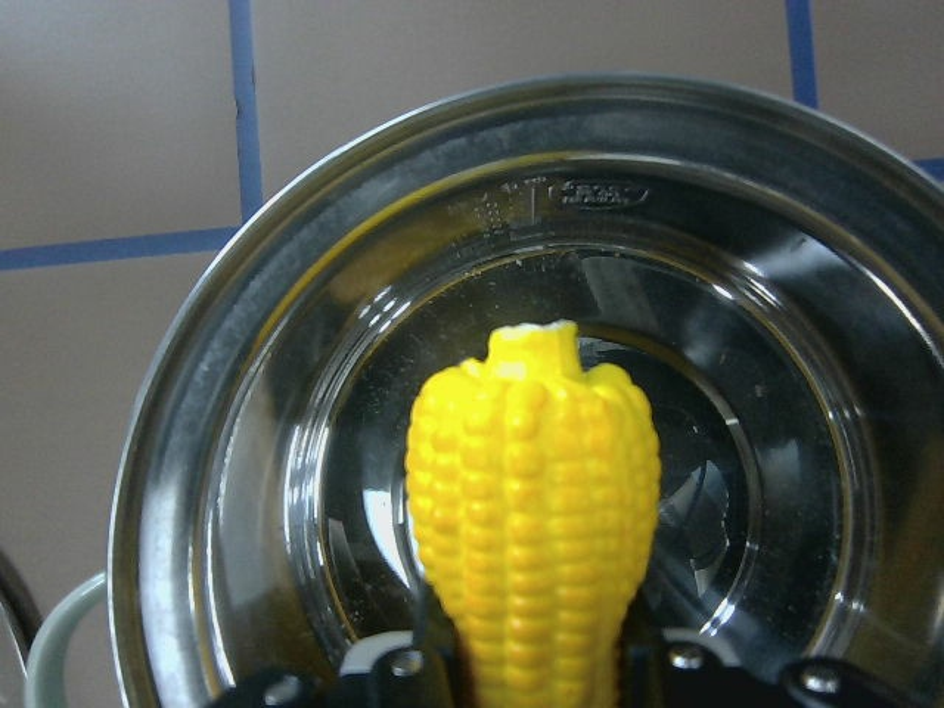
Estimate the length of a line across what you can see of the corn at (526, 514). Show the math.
Physical span ≈ 5.1 cm
Edge pixels: (412, 514), (655, 514)
Span in the image = 655 - 412 = 243 px
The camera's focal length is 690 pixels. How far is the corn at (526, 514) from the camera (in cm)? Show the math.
Distance = focal length * physical span / span in the image = 690 * 5.1 / 243 = 14.5 cm
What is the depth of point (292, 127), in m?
0.310
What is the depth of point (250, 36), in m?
0.313
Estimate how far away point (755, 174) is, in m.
0.170
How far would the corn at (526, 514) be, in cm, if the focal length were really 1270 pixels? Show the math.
Distance = focal length * physical span / span in the image = 1270 * 5.1 / 243 = 26.7 cm
